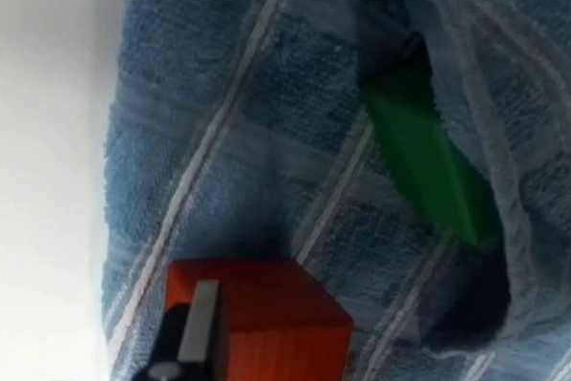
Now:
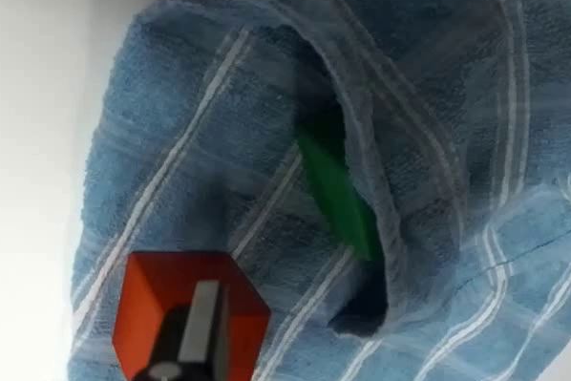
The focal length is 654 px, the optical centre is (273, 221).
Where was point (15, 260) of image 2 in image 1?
[31, 280]
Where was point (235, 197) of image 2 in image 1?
[294, 184]
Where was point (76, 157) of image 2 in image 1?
[94, 143]
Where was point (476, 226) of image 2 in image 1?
out of view
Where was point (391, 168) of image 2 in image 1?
[497, 111]
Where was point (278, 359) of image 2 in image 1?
out of view
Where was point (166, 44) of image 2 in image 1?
out of view
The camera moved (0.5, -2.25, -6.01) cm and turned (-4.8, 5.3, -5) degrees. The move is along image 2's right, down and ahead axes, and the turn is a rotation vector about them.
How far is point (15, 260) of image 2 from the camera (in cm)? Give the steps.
Same point in image 1: (31, 280)
Lens distortion: small
With the camera's turn undone = (31, 280) rotated by (4.8, -5.3, 5) degrees = (-42, 202)
Shift in y = 202 - 260 = -58 px
Pixels from centre = 202 - 221 = -19 px
Depth = (focal length × move down - pixels from centre × move ahead) / shift = (654 × (-2.25) - (-19) × (-6.01)) / (-58) = (-1471.5 - 114.19) / (-58) = -1585.69 / (-58) = 27.3 cm
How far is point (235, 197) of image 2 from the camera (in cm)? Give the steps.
Same point in image 1: (294, 184)
Lens distortion: small
With the camera's turn undone = (294, 184) rotated by (4.8, -5.3, 5) degrees = (239, 128)
Shift in y = 128 - 197 = -69 px
Pixels from centre = 128 - 221 = -93 px
Depth = (focal length × move down - pixels from centre × move ahead) / shift = (654 × (-2.25) - (-93) × (-6.01)) / (-69) = (-1471.5 - 558.93) / (-69) = -2030.43 / (-69) = 29.4 cm
